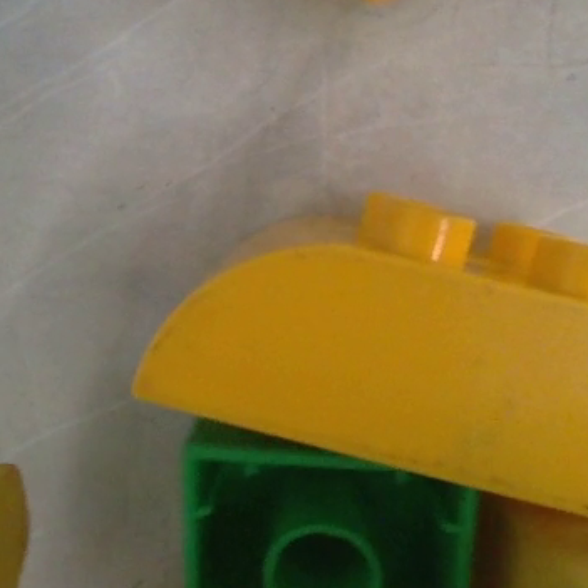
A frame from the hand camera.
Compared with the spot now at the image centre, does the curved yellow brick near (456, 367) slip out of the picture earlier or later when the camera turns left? Earlier
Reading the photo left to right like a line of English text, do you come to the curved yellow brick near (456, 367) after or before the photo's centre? After
